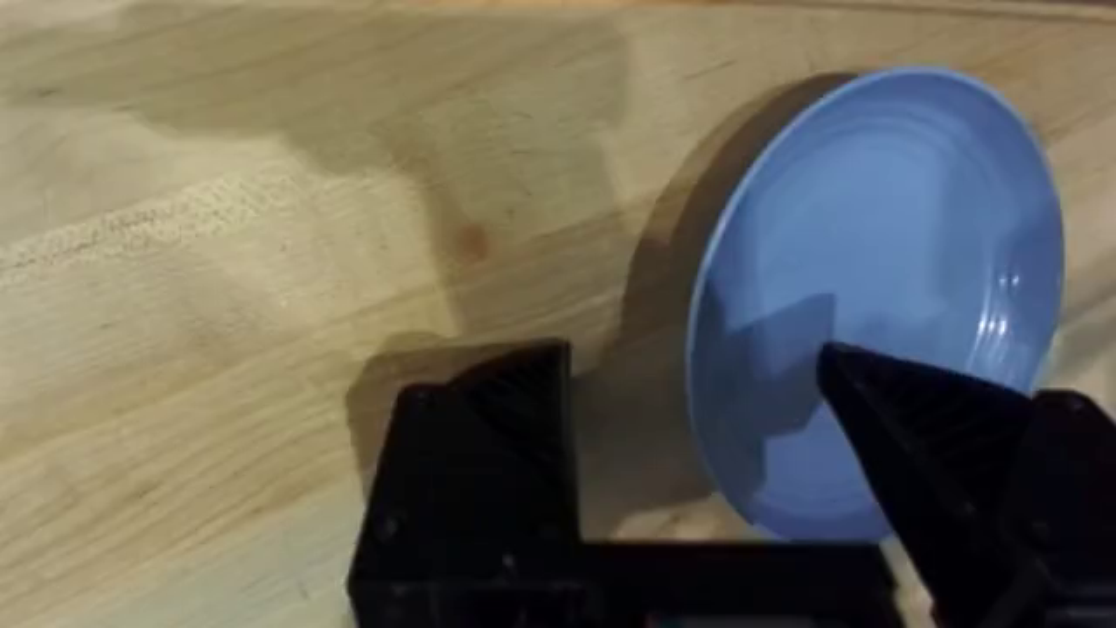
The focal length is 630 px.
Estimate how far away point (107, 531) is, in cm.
17.1
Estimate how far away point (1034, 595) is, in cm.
11.1
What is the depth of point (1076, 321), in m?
0.306
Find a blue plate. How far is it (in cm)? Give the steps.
Position in the image: (884, 250)
Edges: (706, 464), (1030, 132)
Size in the image = sqrt((1030 - 706)^2 + (464 - 132)^2) = 464 px
Actual size ≈ 17.1 cm
Distance = focal length * actual size / size in the image = 630 * 17.1 / 464 = 23.2 cm
